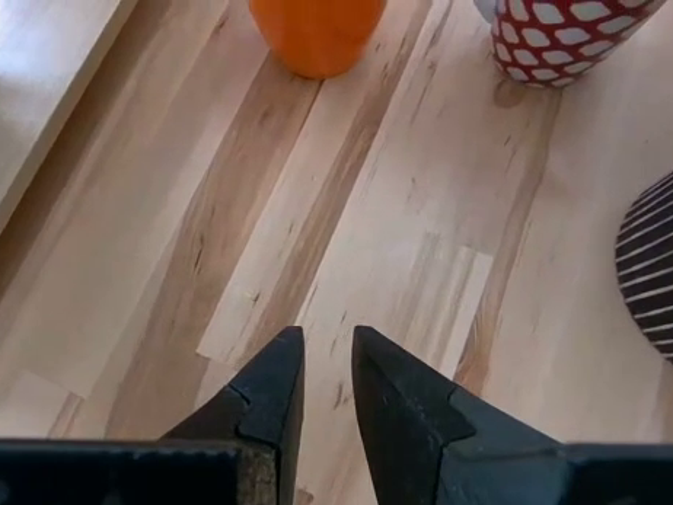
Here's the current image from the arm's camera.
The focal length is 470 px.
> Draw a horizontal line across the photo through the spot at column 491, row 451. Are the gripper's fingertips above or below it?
Above.
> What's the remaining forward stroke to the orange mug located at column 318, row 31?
Approximately 192 millimetres.
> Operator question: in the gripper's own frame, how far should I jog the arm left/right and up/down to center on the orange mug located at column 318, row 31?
5 millimetres right, 89 millimetres up.
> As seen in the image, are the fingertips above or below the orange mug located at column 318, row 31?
Below.
